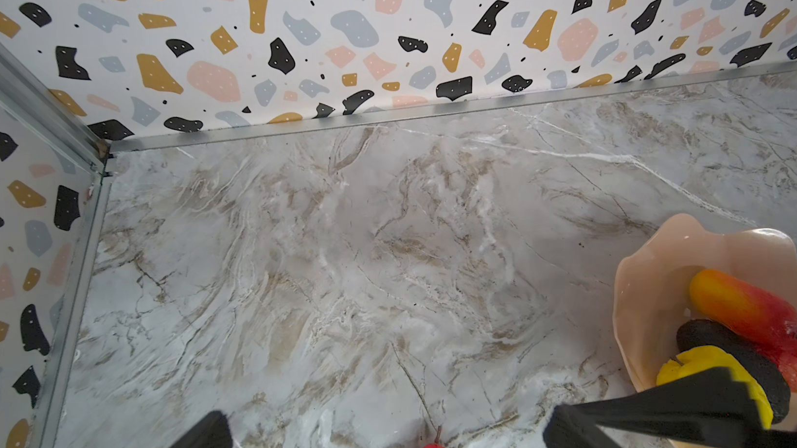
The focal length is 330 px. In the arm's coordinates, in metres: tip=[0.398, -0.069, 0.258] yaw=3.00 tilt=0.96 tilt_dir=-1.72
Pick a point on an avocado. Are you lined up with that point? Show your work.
Avocado: pixel (700, 332)
Spot straight below the gripper: (383, 429)
Offset right in the picture: about 0.310 m
Offset up in the picture: about 0.074 m
Picture right, in the arm's axes = (cos(yaw), sin(yaw)) = (cos(3.00), sin(3.00)) = (-0.990, 0.141)
Picture up, in the arm's axes = (-sin(yaw), cos(yaw)) = (-0.141, -0.990)
Move = offset right * picture right + offset up * picture up = 0.310 * (-0.990, 0.141) + 0.074 * (-0.141, -0.990) = (-0.317, -0.030) m
Target = tip + move = (0.398, -0.069) + (-0.317, -0.030) = (0.081, -0.099) m
Distance to move = sqrt((-0.317)^2 + (-0.030)^2) = 0.318 m
Lined up (within 0.02 m)? 0.318 >= 0.02, so no
